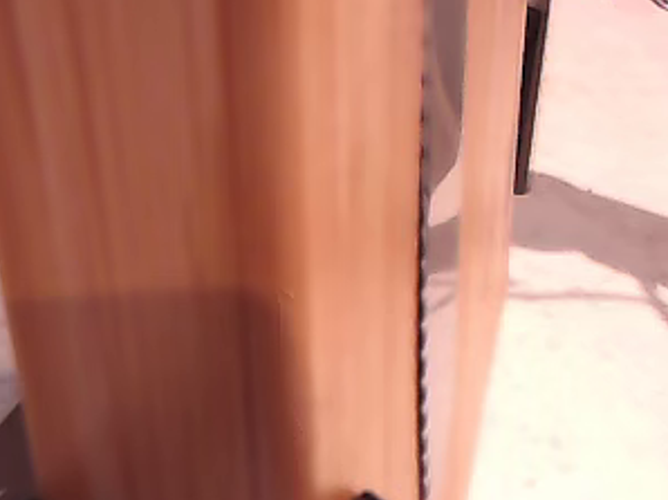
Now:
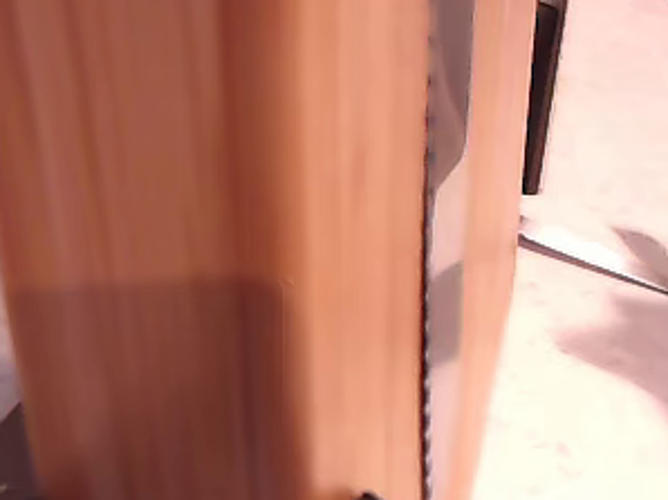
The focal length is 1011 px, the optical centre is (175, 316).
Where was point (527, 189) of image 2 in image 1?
[517, 189]
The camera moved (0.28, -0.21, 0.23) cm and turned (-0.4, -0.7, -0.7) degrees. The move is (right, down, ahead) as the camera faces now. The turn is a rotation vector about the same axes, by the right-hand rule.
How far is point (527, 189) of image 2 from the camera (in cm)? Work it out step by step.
Match in image 1: (517, 189)
Lens distortion: small
With the camera's turn undone = (517, 189) rotated by (0.4, 0.7, 0.7) degrees = (533, 186)
Disparity in x = 533 − 527 = 6 px, too small to triangulate
Depth ≈ 47.3 cm
